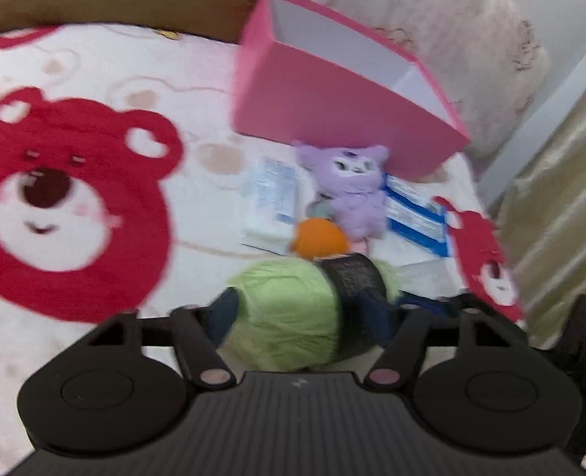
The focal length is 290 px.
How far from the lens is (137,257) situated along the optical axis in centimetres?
19.9

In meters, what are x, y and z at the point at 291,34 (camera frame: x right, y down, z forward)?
(-0.004, -0.298, 0.350)

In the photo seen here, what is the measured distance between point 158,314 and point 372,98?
0.261 m

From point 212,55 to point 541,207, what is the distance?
852 millimetres

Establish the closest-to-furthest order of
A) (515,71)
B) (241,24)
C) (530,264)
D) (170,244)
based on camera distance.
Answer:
(170,244) → (241,24) → (515,71) → (530,264)

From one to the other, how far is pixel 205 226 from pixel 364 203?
15.5 cm

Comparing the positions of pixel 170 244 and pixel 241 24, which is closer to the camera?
pixel 170 244

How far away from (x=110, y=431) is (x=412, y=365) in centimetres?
7.1

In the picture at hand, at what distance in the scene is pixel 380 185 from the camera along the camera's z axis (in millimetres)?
309

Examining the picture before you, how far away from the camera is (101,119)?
22.9 cm

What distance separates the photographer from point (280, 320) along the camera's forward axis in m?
0.149

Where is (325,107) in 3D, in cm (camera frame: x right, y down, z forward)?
(3.1, -12.4, 25.5)

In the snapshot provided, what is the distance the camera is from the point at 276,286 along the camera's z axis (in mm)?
149

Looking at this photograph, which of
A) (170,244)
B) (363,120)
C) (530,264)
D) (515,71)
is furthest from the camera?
(530,264)

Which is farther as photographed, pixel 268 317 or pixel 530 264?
pixel 530 264

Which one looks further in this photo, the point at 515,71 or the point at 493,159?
the point at 493,159

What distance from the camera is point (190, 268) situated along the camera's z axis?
0.708ft

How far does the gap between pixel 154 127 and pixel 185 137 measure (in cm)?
3.5

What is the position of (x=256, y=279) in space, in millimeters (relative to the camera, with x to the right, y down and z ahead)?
(-19, 22, 152)

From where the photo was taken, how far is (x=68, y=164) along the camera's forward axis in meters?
0.197

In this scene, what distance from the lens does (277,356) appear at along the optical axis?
15.6 centimetres

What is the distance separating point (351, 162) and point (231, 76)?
0.201m

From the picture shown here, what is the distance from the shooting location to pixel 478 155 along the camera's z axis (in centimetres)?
60.1
